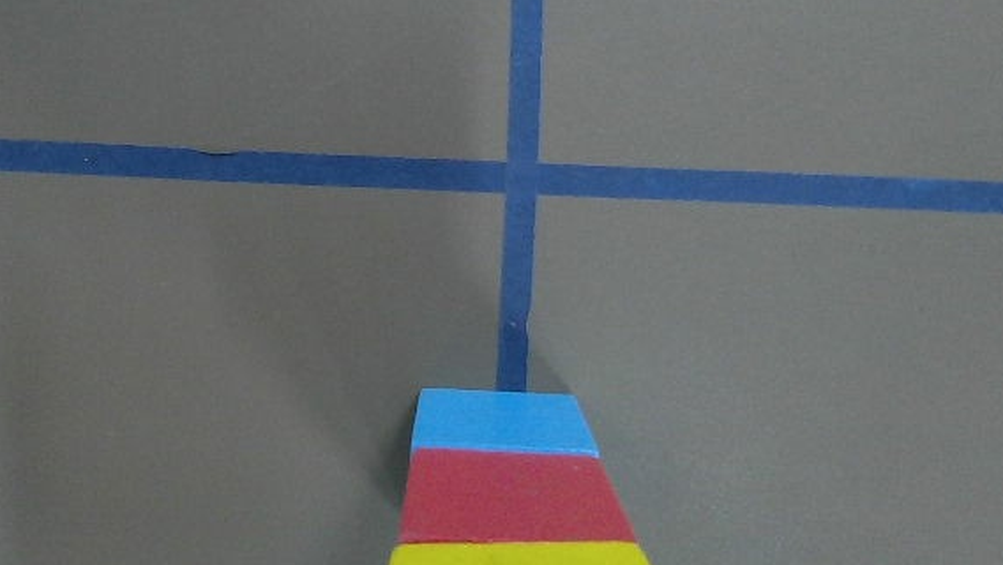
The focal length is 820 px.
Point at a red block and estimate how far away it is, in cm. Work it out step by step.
Position in the image: (467, 495)
Opposite edges: (407, 496), (615, 496)
Size in pixels = 615 − 407 = 208 px
Physical size ≈ 4.8 cm
Distance from the camera = focal length × physical size / size in pixels = 820 × 4.8 / 208 = 18.9 cm
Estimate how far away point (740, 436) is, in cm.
26.6
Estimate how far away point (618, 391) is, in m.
0.265
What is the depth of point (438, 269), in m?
0.261
